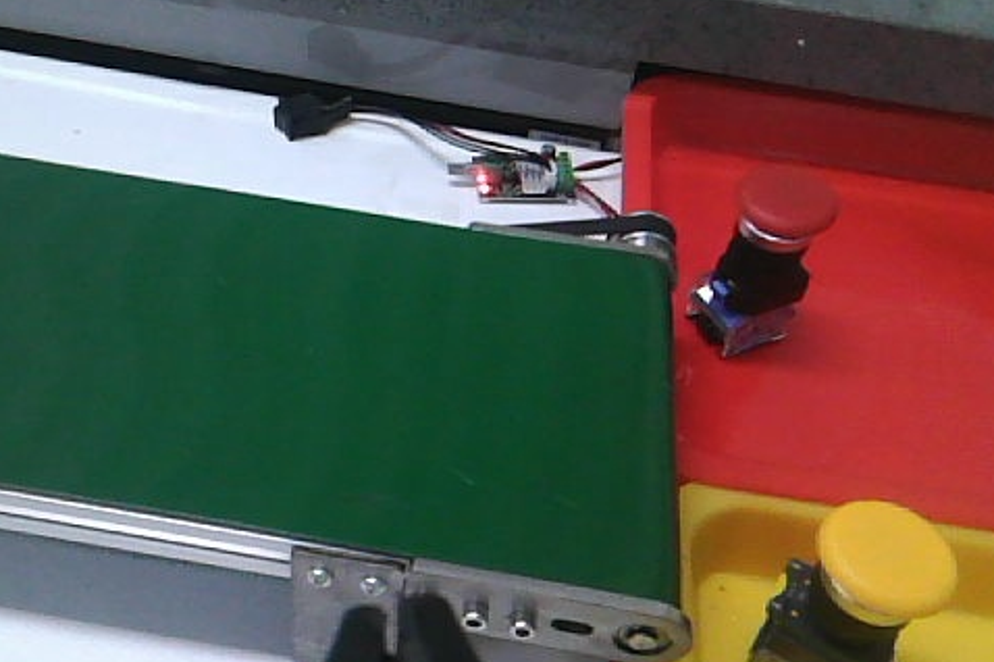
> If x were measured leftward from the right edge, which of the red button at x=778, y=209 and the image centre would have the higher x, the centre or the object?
the centre
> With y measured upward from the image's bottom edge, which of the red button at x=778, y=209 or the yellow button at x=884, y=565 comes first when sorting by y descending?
the red button
